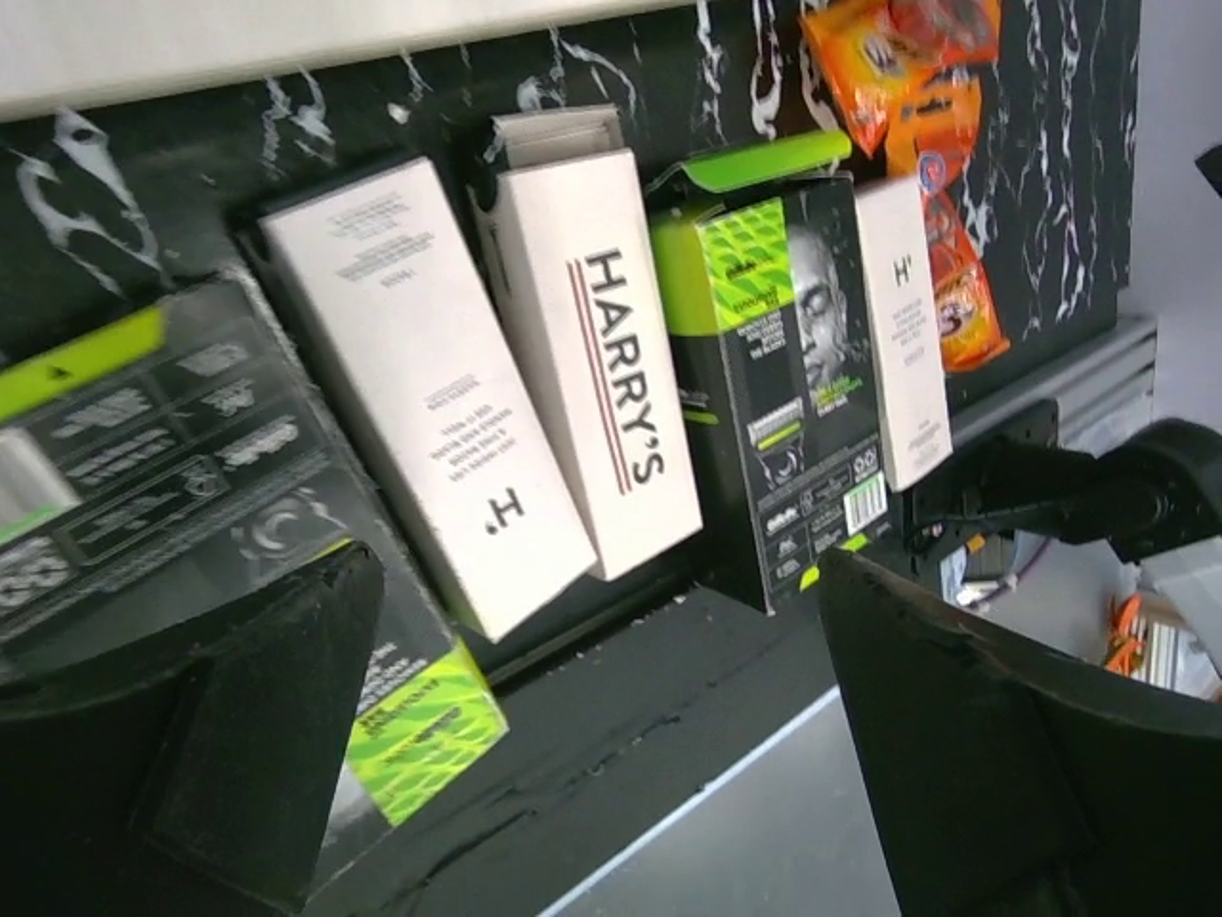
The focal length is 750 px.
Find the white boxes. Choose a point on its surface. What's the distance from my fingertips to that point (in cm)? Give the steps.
Where the fingertips would meet: pixel (604, 562), depth ≈ 14.9 cm
White boxes: pixel (430, 383), depth ≈ 25.1 cm
Forward = object depth − fingertip depth = 25.1 − 14.9 = 10.2 cm
Right of the fingertips ≈ -6.0 cm
Down from the fingertips ≈ -4.7 cm
Distance = √(forward² + right² + down²) = √(10.2² + (-6.0)² + (-4.7)²) = 12.7 cm
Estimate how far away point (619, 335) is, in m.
0.296
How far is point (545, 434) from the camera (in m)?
0.301
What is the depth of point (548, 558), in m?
0.291
